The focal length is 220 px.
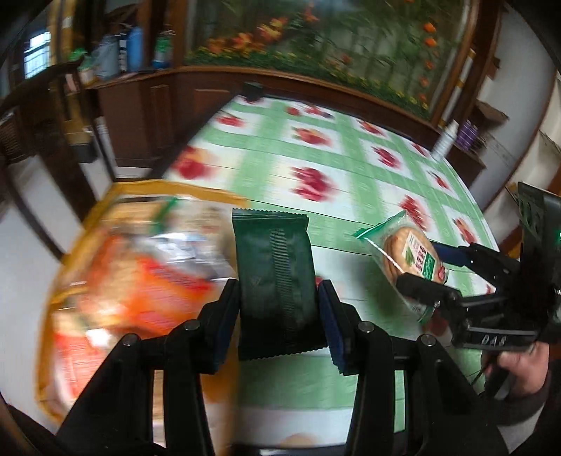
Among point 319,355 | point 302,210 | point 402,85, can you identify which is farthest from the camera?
point 402,85

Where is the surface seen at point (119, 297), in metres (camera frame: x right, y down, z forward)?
(-0.115, 0.048, 0.121)

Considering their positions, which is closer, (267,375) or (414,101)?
(267,375)

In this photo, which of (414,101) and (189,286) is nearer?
(189,286)

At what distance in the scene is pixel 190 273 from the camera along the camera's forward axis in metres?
0.160

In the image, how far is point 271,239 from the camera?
0.441 feet

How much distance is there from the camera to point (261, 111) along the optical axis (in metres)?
0.520

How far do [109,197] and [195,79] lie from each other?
1242 millimetres

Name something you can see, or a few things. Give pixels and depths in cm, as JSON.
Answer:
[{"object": "unlabelled dark green packet", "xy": [275, 281], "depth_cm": 12.4}]

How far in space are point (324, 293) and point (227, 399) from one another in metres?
0.130

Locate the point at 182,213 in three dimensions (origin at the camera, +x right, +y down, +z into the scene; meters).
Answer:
(-0.090, -0.017, 0.190)

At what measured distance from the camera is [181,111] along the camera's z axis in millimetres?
1190

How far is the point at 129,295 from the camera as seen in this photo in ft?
0.412

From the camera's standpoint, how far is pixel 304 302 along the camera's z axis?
12.0cm

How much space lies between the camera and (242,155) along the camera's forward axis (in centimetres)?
36.9

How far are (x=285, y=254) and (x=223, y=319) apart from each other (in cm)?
5.7

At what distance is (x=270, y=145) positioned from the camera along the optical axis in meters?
0.406

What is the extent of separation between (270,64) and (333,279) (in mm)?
1295
